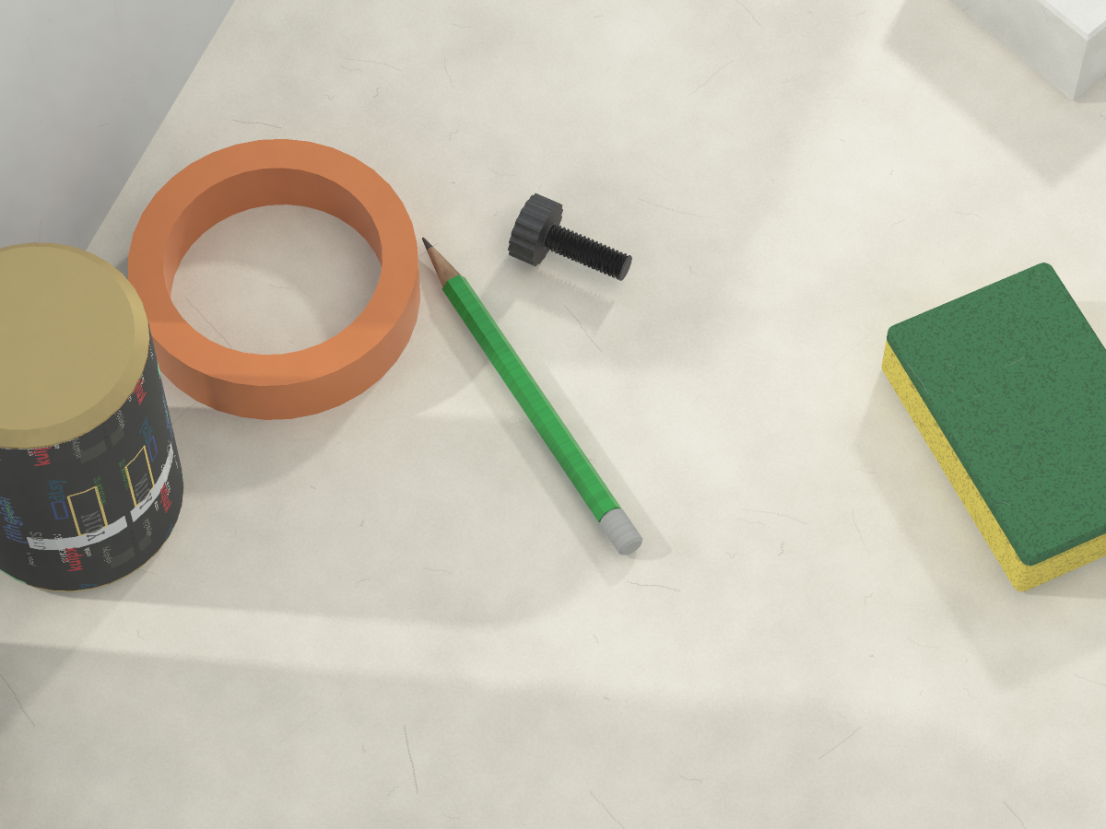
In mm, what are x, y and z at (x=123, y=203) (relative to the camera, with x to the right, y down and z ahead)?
(-154, -76, 1134)

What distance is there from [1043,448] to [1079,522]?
0.030 metres

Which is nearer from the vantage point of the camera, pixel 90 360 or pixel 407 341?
pixel 90 360

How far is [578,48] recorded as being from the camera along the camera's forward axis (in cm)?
116.6

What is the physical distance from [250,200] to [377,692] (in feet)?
0.642

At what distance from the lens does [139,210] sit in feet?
3.717

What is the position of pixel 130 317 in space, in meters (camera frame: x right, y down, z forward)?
(-0.132, -0.030, 0.984)

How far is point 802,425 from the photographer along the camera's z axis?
1.090m

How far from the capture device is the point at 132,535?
3.408 ft

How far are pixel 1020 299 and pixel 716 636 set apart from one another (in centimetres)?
15.8

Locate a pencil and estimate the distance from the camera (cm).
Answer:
(536,406), 108.4 cm

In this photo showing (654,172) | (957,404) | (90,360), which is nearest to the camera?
(90,360)

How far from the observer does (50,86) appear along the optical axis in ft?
3.411

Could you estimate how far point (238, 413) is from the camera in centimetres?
109.0

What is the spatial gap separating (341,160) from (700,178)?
130 mm

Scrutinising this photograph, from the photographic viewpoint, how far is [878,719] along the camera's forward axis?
1.037 metres

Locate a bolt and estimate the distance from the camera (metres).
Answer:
[548, 235], 1.109 metres

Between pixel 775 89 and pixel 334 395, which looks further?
pixel 775 89

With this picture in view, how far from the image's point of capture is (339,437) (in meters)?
1.088
